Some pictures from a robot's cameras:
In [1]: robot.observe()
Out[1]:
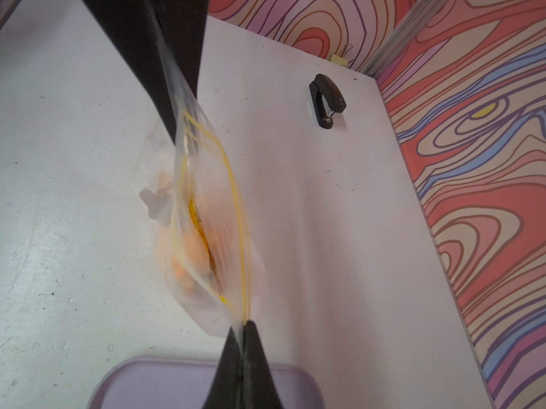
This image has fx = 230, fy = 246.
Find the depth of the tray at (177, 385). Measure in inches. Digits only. 8.1
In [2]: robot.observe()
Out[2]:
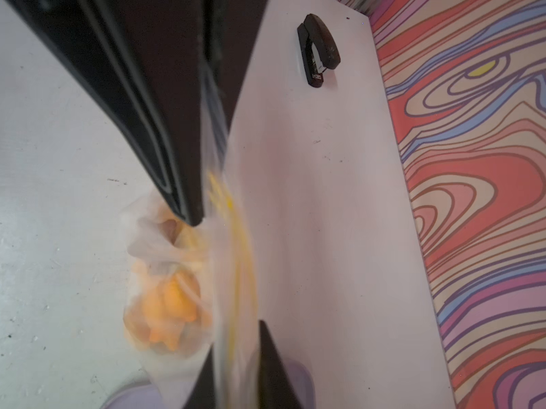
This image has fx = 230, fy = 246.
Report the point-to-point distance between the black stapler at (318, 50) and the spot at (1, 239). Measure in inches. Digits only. 17.2
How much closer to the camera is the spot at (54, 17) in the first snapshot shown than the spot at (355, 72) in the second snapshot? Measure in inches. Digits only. 6.8
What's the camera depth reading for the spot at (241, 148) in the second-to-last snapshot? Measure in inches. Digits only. 13.8
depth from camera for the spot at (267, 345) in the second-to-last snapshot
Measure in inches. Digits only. 10.1
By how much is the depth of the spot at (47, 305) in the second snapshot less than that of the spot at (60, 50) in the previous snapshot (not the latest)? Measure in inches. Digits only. 4.5
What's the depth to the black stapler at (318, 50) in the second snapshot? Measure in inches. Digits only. 14.6
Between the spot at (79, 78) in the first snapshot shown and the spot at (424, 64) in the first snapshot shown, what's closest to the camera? spot at (79, 78) in the first snapshot shown
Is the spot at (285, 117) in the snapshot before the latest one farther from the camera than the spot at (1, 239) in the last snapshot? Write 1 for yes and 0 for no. 1
